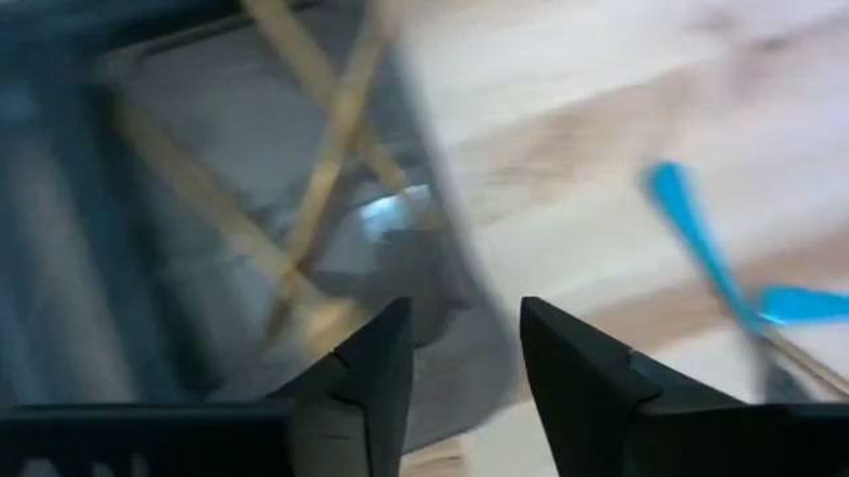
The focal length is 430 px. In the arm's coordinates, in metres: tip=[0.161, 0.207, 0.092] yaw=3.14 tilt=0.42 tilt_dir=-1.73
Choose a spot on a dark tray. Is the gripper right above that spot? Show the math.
Dark tray: at (158, 305)
Where the gripper would land: (436, 295)
Offset right in the picture ≈ -0.125 m
Offset up in the picture ≈ -0.002 m
Picture right, in the arm's axes = (cos(yaw), sin(yaw)) = (cos(3.14), sin(3.14)) = (-1.000, 0.002)
Picture up, in the arm's axes = (-sin(yaw), cos(yaw)) = (-0.002, -1.000)
Move = offset right × picture right + offset up × picture up = -0.125 × (-1.000, 0.002) + (-0.002) × (-0.002, -1.000) = (0.125, 0.002) m
New position = tip + move = (0.161, 0.207) + (0.125, 0.002) = (0.286, 0.209) m
Length of the move = √(0.125² + 0.002²) = 0.125 m
Lined up (within 0.02 m)? 0.125 ≥ 0.02, so no
